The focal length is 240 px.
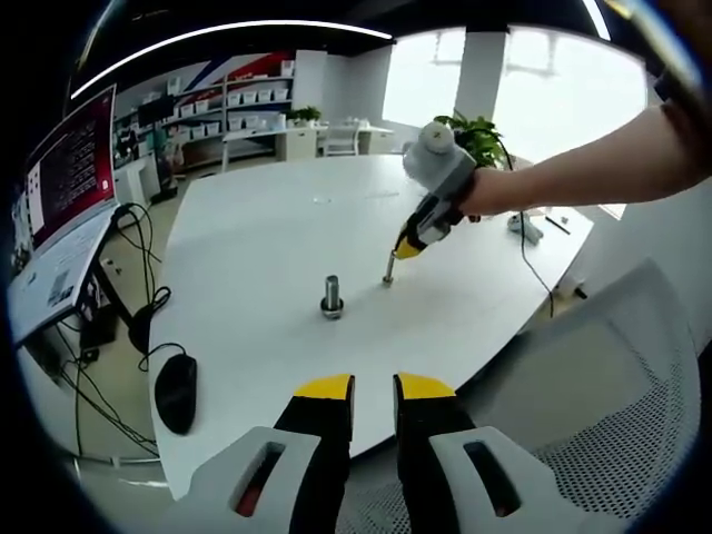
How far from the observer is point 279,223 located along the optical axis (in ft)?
1.812

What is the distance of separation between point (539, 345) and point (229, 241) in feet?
2.161

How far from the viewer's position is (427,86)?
3013 millimetres

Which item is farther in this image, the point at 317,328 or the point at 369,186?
the point at 369,186

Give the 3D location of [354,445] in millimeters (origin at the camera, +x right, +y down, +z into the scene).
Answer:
(-16, 194, 206)

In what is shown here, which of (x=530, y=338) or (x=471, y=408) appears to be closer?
(x=471, y=408)

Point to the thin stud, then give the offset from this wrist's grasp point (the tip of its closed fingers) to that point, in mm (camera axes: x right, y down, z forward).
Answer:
(388, 270), offset (38, -48, 284)

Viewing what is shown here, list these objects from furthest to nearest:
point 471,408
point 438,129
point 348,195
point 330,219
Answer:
point 348,195 → point 330,219 → point 471,408 → point 438,129

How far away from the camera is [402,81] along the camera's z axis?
11.097ft

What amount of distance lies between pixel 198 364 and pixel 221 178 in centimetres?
87.8

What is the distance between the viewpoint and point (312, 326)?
331 millimetres

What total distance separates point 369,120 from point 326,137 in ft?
7.298

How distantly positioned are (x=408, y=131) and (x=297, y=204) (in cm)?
398.3

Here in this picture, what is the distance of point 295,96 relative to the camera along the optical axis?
4.030 m

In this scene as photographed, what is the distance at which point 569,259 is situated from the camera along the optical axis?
60.6 centimetres

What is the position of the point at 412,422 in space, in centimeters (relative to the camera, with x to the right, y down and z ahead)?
(1.5, 5.1, 6.6)

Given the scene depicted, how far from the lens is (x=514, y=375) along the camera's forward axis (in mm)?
280

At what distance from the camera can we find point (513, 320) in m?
0.373
